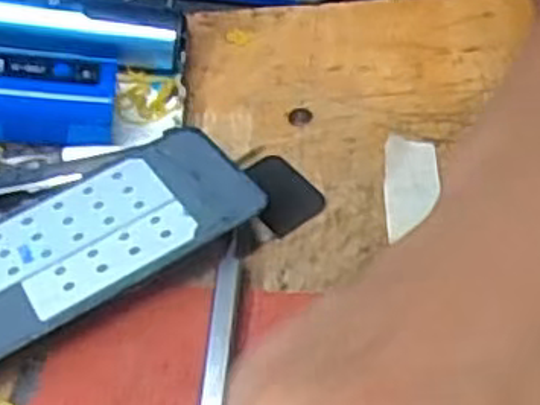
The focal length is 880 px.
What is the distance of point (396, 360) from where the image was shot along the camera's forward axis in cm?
15.4

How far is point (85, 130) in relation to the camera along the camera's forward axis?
1.272 ft

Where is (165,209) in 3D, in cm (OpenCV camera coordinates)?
(-3.8, 0.2, 34.0)

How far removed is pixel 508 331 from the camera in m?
0.15

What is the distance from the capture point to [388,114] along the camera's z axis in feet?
1.29

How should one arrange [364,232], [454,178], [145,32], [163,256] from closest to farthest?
[454,178]
[163,256]
[364,232]
[145,32]

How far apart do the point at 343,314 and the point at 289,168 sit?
20.7 centimetres

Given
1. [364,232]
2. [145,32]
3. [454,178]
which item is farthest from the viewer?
[145,32]

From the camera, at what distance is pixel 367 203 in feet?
1.19

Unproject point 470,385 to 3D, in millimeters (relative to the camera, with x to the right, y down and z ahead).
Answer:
(32, 30, 142)

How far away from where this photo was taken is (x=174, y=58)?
420 millimetres

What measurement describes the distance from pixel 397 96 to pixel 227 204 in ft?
0.36

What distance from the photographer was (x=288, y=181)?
374mm

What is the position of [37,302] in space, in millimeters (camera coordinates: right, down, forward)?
(-76, 33, 319)

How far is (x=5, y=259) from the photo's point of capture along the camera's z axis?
34.0 centimetres

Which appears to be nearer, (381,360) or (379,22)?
(381,360)

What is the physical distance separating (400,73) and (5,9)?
0.580 ft

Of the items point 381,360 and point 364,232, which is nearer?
point 381,360

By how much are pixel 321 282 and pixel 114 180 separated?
9.1cm

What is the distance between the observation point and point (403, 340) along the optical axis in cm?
15.8

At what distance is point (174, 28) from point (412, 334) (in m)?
0.28

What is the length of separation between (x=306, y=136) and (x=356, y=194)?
0.133 ft

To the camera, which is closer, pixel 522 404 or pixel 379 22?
pixel 522 404
